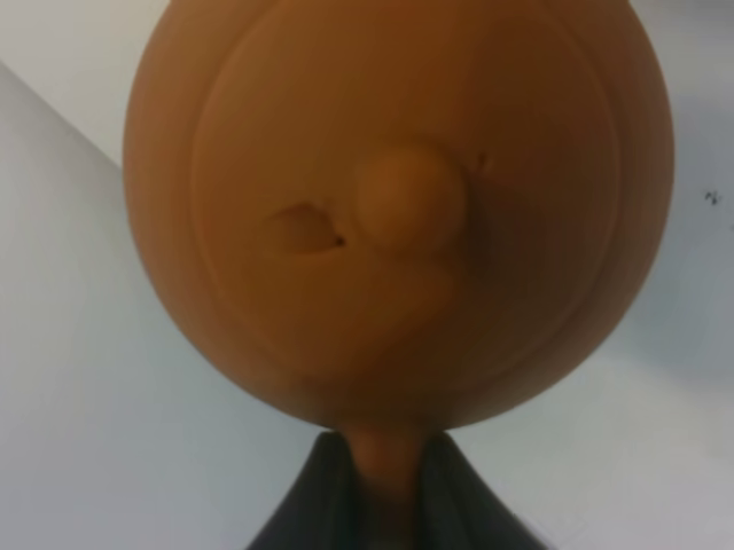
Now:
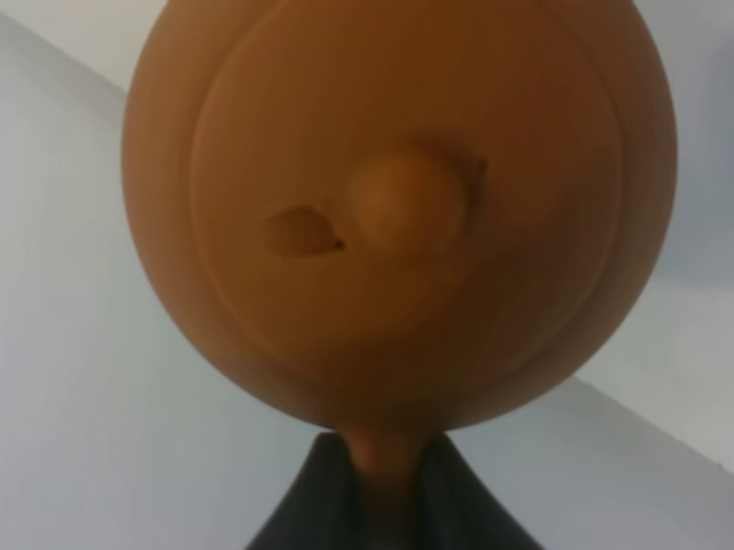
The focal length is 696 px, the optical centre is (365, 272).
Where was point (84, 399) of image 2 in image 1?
out of view
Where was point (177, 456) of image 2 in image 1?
out of view
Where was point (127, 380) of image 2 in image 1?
out of view
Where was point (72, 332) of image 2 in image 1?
out of view
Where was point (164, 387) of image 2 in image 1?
out of view
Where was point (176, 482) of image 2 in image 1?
out of view
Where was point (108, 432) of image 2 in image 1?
out of view
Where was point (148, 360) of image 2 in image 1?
out of view
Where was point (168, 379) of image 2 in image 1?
out of view
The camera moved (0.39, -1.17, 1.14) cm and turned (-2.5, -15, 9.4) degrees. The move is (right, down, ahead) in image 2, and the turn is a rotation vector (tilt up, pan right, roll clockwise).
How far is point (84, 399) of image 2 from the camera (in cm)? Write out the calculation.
Same point in image 1: out of view, so can't triangulate
Estimated depth ≈ 32.8 cm
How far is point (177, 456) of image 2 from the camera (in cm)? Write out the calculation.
Same point in image 1: out of view, so can't triangulate
Estimated depth ≈ 32.6 cm
